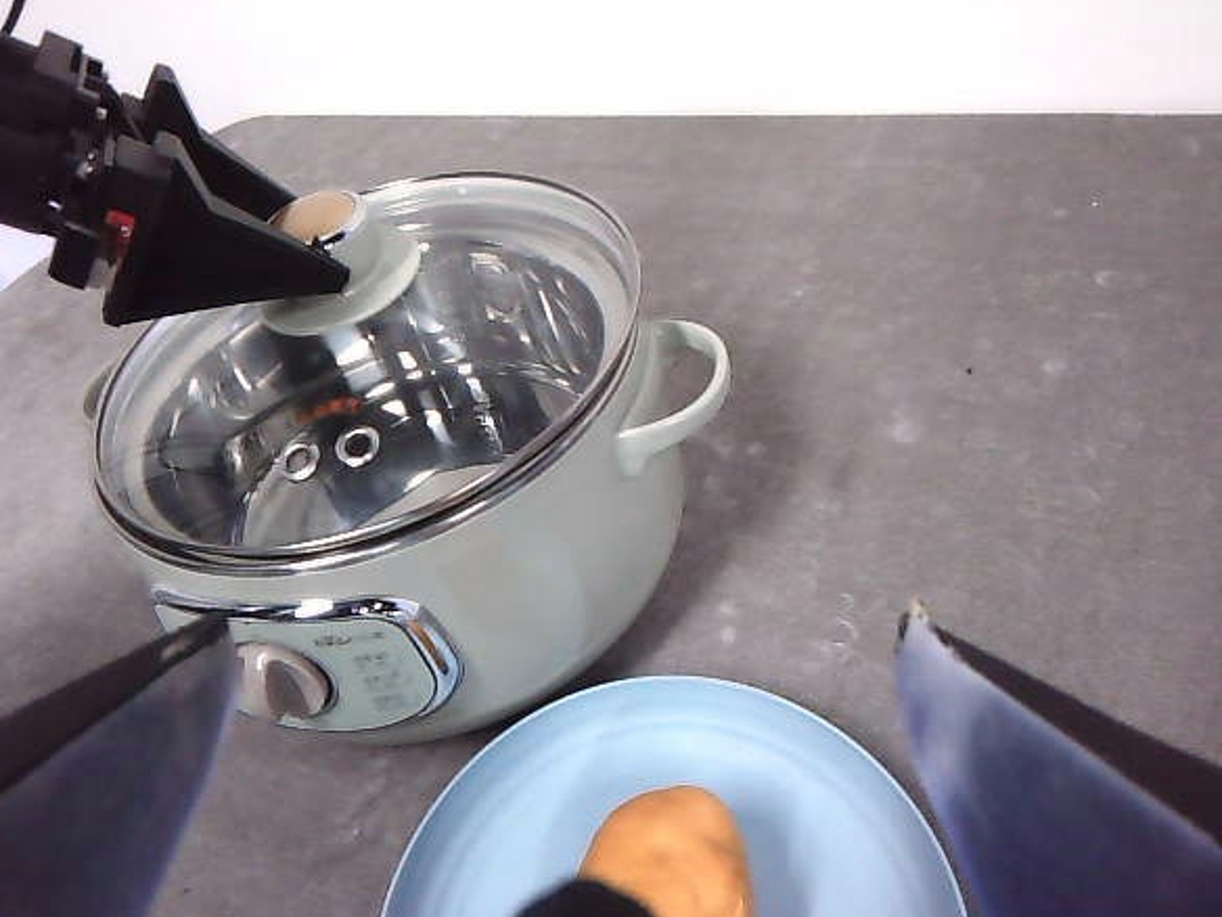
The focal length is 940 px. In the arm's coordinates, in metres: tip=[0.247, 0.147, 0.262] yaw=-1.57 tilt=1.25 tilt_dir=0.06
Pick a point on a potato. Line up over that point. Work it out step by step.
Potato: pixel (668, 880)
Going straight down, the gripper lands: below the image
Error right in the image ~ -0.001 m
Error up in the image ~ 0.057 m
Image right, in the arm's axes = (cos(yaw), sin(yaw)) = (cos(-1.57), sin(-1.57)) = (0.001, -1.000)
Image up, in the arm's axes = (-sin(yaw), cos(yaw)) = (1.000, 0.001)
Move = error right * image right + error up * image up = -0.001 * (0.001, -1.000) + 0.057 * (1.000, 0.001) = (0.057, 0.001) m
Goal = tip + move = (0.247, 0.147) + (0.057, 0.001) = (0.304, 0.148) m
Length of the move = sqrt(0.057**2 + 0.001**2) = 0.057 m
Lined up before the move (within 0.02 m)? 0.057 >= 0.02, so no
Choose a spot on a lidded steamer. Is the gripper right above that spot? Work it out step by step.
Lidded steamer: pixel (511, 545)
Going straight down, the gripper lands: below the image
Error right in the image ~ -0.044 m
Error up in the image ~ 0.155 m
Image right, in the arm's axes = (cos(yaw), sin(yaw)) = (cos(-1.57), sin(-1.57)) = (0.001, -1.000)
Image up, in the arm's axes = (-sin(yaw), cos(yaw)) = (1.000, 0.001)
Move = error right * image right + error up * image up = -0.044 * (0.001, -1.000) + 0.155 * (1.000, 0.001) = (0.155, 0.044) m
Goal = tip + move = (0.247, 0.147) + (0.155, 0.044) = (0.402, 0.191) m
Length of the move = sqrt(0.155**2 + 0.044**2) = 0.161 m
Lined up (within 0.02 m)? 0.161 >= 0.02, so no
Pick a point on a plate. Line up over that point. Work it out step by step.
Plate: pixel (488, 836)
Going straight down, the gripper lands: below the image
Error right in the image ~ -0.073 m
Error up in the image ~ 0.104 m
Image right, in the arm's axes = (cos(yaw), sin(yaw)) = (cos(-1.57), sin(-1.57)) = (0.001, -1.000)
Image up, in the arm's axes = (-sin(yaw), cos(yaw)) = (1.000, 0.001)
Move = error right * image right + error up * image up = -0.073 * (0.001, -1.000) + 0.104 * (1.000, 0.001) = (0.104, 0.073) m
Goal = tip + move = (0.247, 0.147) + (0.104, 0.073) = (0.351, 0.220) m
Length of the move = sqrt(0.104**2 + 0.073**2) = 0.127 m
Lined up before the move (within 0.02 m)? 0.127 >= 0.02, so no
